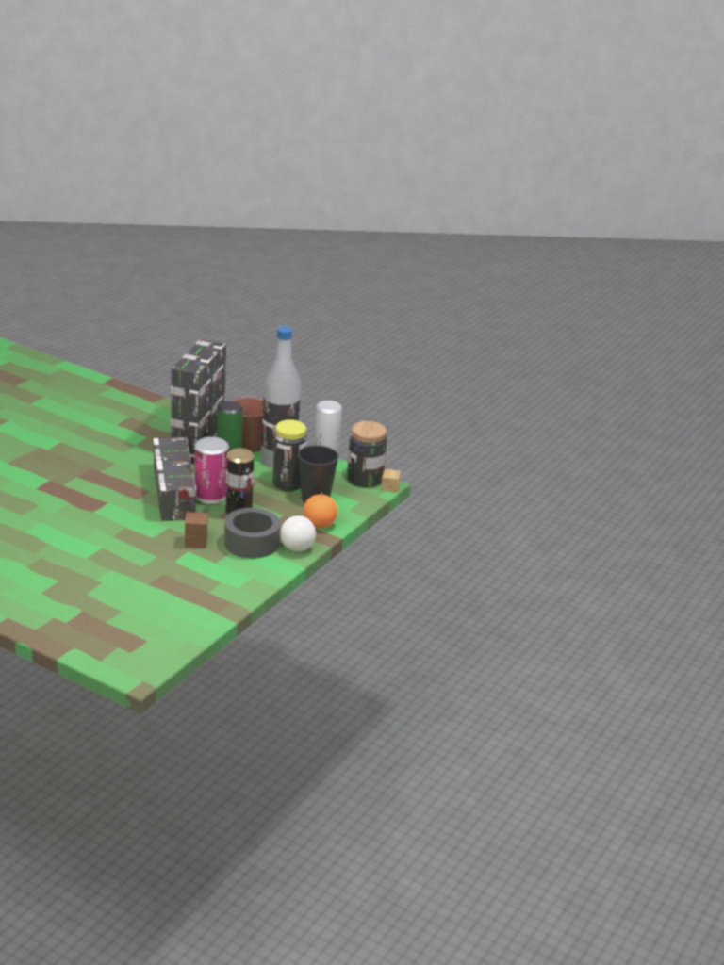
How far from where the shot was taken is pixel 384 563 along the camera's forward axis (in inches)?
155.31

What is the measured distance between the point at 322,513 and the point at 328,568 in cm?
113.3

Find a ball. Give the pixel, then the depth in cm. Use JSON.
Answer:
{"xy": [298, 533], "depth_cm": 270.0}

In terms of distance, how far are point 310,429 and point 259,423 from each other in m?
1.571

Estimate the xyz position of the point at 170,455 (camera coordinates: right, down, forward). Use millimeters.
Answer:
(-384, -54, 2885)

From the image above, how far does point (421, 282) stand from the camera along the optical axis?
18.844 feet

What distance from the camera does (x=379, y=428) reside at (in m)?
2.943

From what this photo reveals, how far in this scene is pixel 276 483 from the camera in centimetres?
292.9

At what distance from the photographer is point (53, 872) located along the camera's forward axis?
9.448 feet

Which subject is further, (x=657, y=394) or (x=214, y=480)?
(x=657, y=394)

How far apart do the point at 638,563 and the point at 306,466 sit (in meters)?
1.509

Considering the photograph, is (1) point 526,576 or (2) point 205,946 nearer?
(2) point 205,946

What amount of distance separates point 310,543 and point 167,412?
0.645 metres

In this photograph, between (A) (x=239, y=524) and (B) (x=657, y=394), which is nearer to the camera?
(A) (x=239, y=524)

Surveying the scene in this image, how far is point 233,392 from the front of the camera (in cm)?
478.2

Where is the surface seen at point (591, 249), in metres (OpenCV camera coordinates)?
(0.988, -1.005, 6.206)

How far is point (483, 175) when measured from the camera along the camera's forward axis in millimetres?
6140

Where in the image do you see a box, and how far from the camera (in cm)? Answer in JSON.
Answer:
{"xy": [198, 392], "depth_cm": 292.1}

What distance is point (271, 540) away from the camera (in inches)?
106.56
